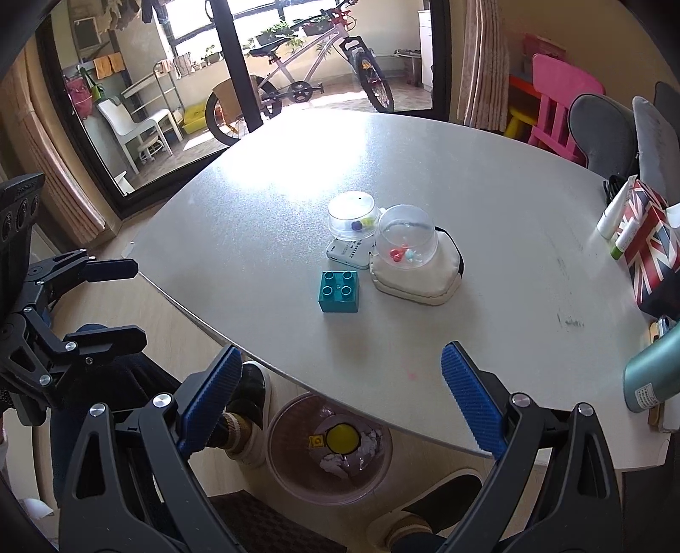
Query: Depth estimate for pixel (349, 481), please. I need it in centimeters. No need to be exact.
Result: 43 centimeters
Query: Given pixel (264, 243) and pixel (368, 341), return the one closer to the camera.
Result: pixel (368, 341)
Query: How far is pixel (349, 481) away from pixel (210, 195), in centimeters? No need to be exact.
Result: 62 centimeters
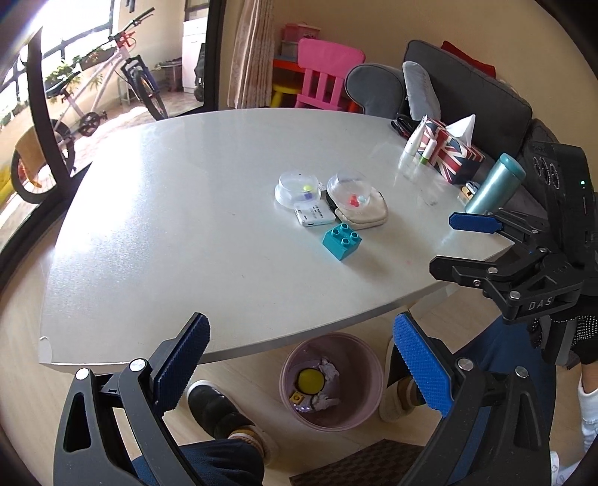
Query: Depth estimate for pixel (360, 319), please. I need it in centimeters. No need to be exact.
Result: 24 centimeters
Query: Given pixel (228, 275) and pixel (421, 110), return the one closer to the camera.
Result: pixel (228, 275)
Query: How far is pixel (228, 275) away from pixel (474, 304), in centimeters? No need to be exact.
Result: 106 centimeters
